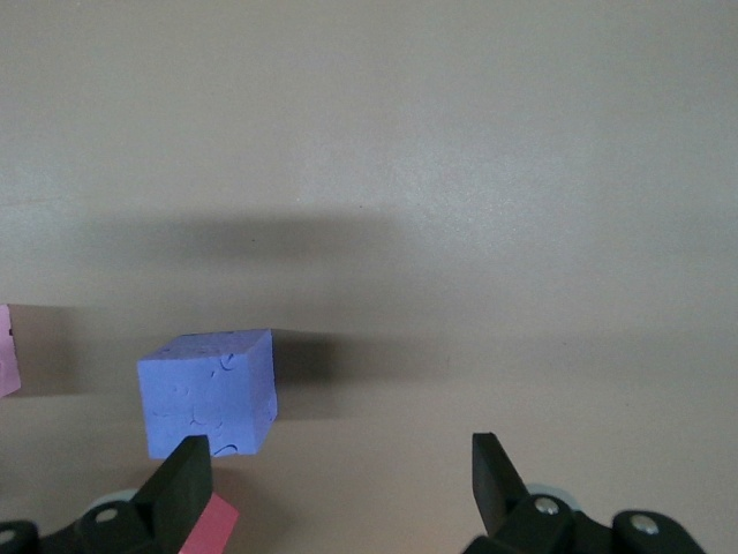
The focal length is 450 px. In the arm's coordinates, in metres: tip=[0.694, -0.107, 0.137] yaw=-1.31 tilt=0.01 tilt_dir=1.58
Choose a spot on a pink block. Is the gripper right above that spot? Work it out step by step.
Pink block: pixel (213, 528)
Going straight down, the gripper lands at: (354, 342)
Gap right in the picture ≈ -0.095 m
Gap up in the picture ≈ -0.119 m
Picture right, in the arm's axes = (cos(yaw), sin(yaw)) = (cos(-1.31), sin(-1.31)) = (0.258, -0.966)
Picture up, in the arm's axes = (-sin(yaw), cos(yaw)) = (0.966, 0.258)
Move = gap right × picture right + gap up × picture up = -0.095 × (0.258, -0.966) + (-0.119) × (0.966, 0.258) = (-0.139, 0.061) m
Target = tip + move = (0.694, -0.107) + (-0.139, 0.061) = (0.555, -0.046) m
Length of the move = √((-0.139)² + 0.061²) = 0.152 m
Lined up (within 0.02 m)? 0.152 ≥ 0.02, so no
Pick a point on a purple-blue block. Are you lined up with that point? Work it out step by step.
Purple-blue block: pixel (205, 383)
Going straight down, the gripper lands at: (354, 342)
Gap right in the picture ≈ -0.082 m
Gap up in the picture ≈ -0.007 m
Picture right, in the arm's axes = (cos(yaw), sin(yaw)) = (cos(-1.31), sin(-1.31)) = (0.258, -0.966)
Picture up, in the arm's axes = (-sin(yaw), cos(yaw)) = (0.966, 0.258)
Move = gap right × picture right + gap up × picture up = -0.082 × (0.258, -0.966) + (-0.007) × (0.966, 0.258) = (-0.028, 0.077) m
Target = tip + move = (0.694, -0.107) + (-0.028, 0.077) = (0.666, -0.030) m
Length of the move = √((-0.028)² + 0.077²) = 0.082 m
Lined up (within 0.02 m)? 0.082 ≥ 0.02, so no
